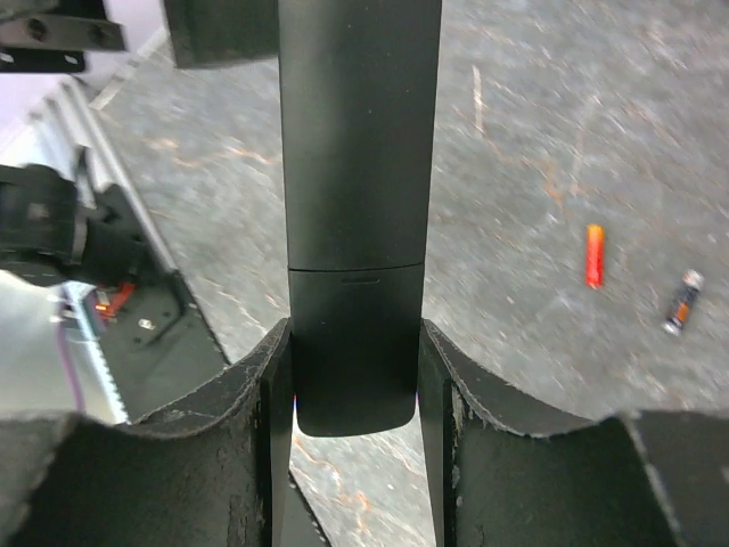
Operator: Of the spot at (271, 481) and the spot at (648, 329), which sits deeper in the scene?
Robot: spot at (648, 329)
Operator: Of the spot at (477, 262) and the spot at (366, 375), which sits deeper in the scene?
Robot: spot at (477, 262)
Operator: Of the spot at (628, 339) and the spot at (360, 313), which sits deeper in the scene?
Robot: spot at (628, 339)
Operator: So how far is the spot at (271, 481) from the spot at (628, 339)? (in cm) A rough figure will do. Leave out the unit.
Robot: 28
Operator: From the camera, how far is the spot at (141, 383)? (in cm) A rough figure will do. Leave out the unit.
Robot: 42
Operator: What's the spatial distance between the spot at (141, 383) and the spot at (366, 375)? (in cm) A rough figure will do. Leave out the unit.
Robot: 37
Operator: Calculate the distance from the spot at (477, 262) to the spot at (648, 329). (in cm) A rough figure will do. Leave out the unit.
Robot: 12
